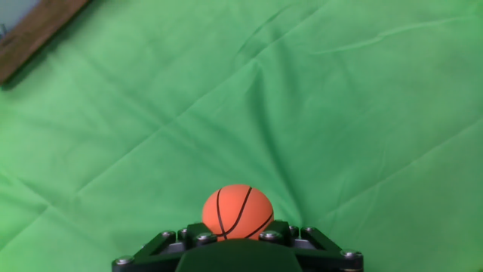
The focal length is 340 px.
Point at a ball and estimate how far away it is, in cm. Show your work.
Location: (237, 208)
Edges: (202, 213), (273, 210)
Apparent size = √((273 - 202)² + (213 - 210)²) = 71 px
Physical size ≈ 3.4 cm
Depth = focal length × physical size / apparent size = 340 × 3.4 / 71 = 16.3 cm
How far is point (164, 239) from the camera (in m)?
0.146
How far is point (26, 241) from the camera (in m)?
0.409
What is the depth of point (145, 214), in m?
0.385
